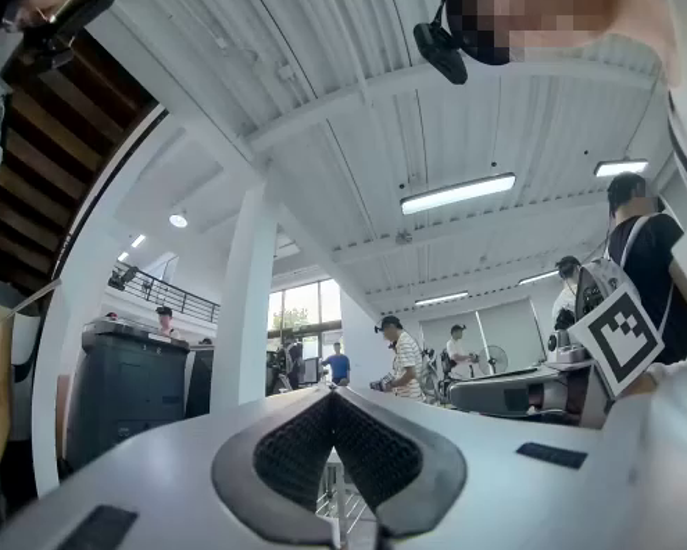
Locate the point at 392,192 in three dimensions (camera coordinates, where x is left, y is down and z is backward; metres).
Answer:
(-0.515, -0.877, -2.123)

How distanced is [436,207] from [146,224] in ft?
22.950

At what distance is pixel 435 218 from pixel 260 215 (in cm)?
222.1

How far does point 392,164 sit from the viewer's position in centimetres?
190.7

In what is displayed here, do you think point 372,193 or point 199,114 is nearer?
point 199,114

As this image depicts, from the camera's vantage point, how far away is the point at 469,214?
2.611m

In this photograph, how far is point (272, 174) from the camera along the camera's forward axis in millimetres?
1740

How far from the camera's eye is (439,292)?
449.4 centimetres

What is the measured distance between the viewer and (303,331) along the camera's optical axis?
23.234 ft

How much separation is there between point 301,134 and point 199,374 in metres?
2.013

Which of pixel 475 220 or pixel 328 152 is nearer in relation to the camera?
pixel 328 152

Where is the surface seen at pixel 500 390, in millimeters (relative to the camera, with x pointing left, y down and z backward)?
(-134, 97, -140)

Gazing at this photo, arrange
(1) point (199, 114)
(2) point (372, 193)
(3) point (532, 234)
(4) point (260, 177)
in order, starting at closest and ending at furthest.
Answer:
1. (1) point (199, 114)
2. (4) point (260, 177)
3. (2) point (372, 193)
4. (3) point (532, 234)

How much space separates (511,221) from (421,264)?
171.4 centimetres

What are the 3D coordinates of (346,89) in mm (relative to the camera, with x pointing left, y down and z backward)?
(-27, -1310, -1210)

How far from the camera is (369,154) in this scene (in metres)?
1.801

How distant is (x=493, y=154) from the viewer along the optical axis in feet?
5.785

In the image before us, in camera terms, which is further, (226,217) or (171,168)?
(226,217)

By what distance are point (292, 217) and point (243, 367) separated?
61.26 inches

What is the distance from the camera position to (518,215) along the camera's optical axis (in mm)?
2441

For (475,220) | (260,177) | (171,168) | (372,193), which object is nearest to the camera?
(260,177)

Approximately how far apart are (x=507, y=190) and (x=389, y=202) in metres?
1.584

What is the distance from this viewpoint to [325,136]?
1.613 metres
